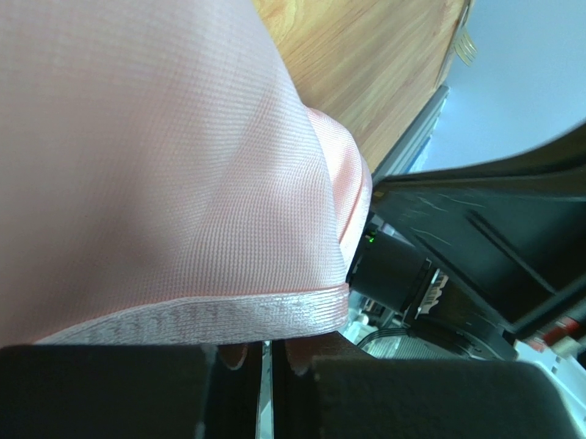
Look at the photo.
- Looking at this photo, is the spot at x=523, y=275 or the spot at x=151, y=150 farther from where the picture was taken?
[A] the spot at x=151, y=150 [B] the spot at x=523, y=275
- [B]
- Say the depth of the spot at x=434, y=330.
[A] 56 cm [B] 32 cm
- [B]
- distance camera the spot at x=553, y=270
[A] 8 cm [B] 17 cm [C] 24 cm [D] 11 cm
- [B]
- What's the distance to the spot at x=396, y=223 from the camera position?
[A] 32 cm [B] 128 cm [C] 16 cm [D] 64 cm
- [C]
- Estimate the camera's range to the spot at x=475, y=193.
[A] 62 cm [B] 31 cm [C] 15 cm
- [C]
